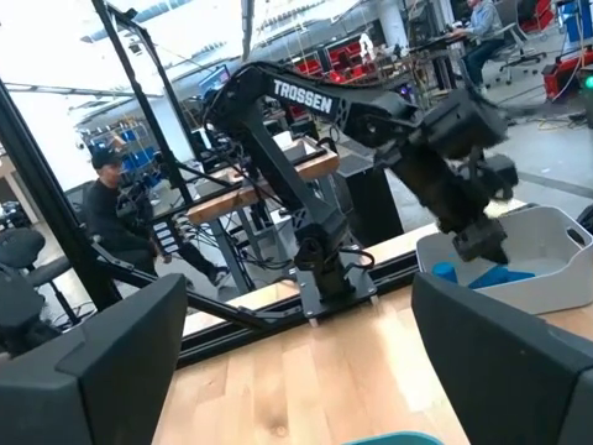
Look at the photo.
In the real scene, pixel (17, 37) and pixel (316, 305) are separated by 4.3 metres, point to point.
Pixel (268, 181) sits 0.6 metres from the camera.
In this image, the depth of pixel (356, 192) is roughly 2.4 metres.
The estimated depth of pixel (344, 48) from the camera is 5.0 metres.
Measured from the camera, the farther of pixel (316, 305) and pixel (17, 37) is pixel (17, 37).
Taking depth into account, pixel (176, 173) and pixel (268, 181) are 1.5 metres apart.
